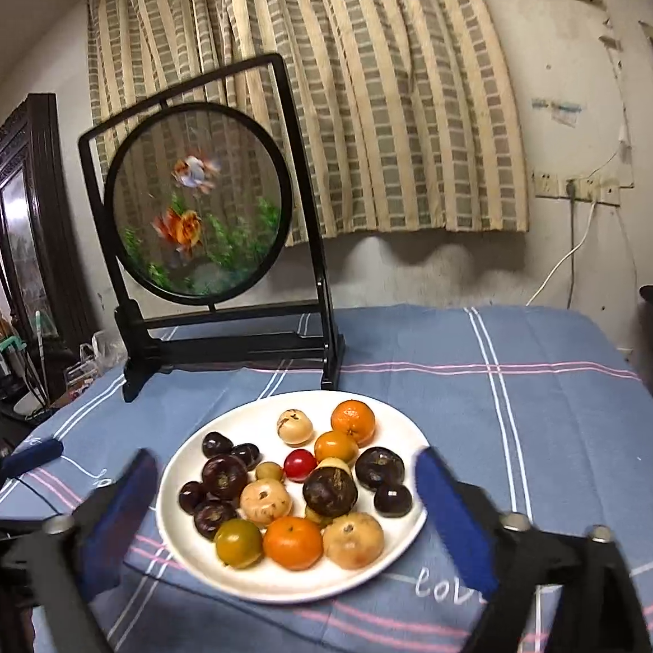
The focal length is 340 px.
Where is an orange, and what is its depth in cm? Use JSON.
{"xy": [291, 541], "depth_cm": 22.3}
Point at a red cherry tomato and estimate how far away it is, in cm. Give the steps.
Position in the image: (300, 463)
Edges: (287, 477), (310, 452)
Size in the image = √((310 - 287)² + (477 - 452)²) = 34 px
Actual size ≈ 3.2 cm
Depth = focal length · actual size / size in the image = 340 · 3.2 / 34 = 32.0 cm
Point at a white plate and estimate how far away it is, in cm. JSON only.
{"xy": [266, 582], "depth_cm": 22.2}
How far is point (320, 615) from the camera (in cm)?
19.6
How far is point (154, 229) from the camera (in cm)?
45.5
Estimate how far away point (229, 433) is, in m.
0.38
